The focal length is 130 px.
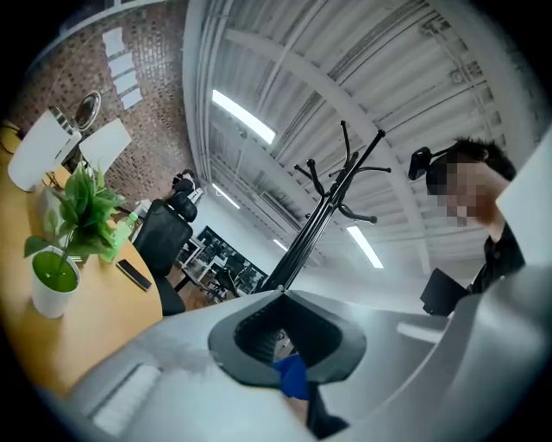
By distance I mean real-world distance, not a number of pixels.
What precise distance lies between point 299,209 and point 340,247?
1411 millimetres

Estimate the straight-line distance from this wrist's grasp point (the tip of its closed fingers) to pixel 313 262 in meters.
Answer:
5.119

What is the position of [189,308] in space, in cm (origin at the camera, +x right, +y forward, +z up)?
(-150.4, 164.2, -134.6)

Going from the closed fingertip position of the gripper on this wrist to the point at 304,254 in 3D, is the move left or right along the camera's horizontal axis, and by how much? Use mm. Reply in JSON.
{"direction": "right", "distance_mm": 45}

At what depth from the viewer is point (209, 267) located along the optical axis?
3101mm

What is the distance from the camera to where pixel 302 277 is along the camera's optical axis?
5.215m

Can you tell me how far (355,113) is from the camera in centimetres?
101.3

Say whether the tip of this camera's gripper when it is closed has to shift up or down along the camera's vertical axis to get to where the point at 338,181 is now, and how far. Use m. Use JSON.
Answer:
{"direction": "up", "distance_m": 0.195}

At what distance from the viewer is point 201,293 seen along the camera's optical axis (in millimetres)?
2426

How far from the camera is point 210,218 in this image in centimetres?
484.9

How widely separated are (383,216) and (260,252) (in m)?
4.546

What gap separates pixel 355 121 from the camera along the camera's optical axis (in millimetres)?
1058

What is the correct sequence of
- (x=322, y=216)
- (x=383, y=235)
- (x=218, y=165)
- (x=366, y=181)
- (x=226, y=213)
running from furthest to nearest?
(x=226, y=213)
(x=218, y=165)
(x=383, y=235)
(x=366, y=181)
(x=322, y=216)

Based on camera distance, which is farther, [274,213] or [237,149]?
[274,213]

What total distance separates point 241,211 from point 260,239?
1.419 m

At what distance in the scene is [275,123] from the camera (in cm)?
184.7

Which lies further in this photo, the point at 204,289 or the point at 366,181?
the point at 204,289

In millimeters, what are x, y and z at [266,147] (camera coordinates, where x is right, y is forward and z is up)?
(-316, 2375, 1589)

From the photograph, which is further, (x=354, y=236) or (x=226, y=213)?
(x=226, y=213)

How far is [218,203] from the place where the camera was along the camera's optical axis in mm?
5021

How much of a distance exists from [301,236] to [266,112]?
241.1cm

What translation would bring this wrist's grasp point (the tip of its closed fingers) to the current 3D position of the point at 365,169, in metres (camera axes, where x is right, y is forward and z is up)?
(0.332, 0.344, 0.284)

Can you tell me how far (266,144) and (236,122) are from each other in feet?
2.667

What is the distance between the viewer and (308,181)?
2489 millimetres

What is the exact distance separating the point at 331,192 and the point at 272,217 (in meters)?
3.544

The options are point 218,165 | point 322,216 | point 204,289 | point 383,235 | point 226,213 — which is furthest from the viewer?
point 226,213

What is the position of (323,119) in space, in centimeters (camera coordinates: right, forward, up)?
(55.5, 142.4, 143.7)
